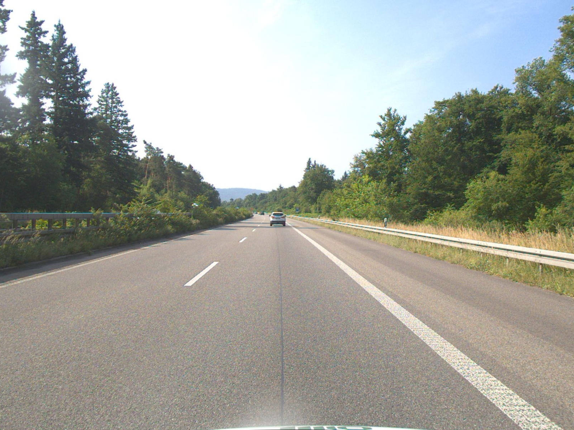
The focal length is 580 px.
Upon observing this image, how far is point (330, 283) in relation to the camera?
1301cm

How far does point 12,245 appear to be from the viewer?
1483 centimetres

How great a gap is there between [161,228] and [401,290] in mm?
23236

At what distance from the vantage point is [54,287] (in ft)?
38.9

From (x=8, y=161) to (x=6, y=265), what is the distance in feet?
204

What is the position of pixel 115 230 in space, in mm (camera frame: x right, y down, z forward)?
(-7037, 605, 23846)

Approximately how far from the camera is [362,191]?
64.7 metres

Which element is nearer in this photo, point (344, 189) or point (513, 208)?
point (513, 208)

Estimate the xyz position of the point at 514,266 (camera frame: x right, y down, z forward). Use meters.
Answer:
(5.62, 1.21, 14.25)

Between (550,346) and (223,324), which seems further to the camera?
(223,324)

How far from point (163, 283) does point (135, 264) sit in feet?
15.8

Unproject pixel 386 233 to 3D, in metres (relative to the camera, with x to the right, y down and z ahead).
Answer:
(5.81, 1.00, 33.57)

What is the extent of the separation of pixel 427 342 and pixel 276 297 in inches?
161

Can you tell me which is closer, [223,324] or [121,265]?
[223,324]

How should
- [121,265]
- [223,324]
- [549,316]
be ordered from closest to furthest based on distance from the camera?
[223,324], [549,316], [121,265]

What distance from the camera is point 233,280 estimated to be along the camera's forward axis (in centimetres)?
1347

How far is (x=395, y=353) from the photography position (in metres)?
6.50

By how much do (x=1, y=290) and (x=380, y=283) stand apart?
25.7ft

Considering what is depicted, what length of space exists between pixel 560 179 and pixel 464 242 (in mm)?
34147

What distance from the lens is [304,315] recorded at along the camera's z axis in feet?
29.3

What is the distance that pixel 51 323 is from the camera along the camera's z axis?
803 centimetres

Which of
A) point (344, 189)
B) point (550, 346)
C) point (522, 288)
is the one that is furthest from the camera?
point (344, 189)

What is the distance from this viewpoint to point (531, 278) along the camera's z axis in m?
13.3
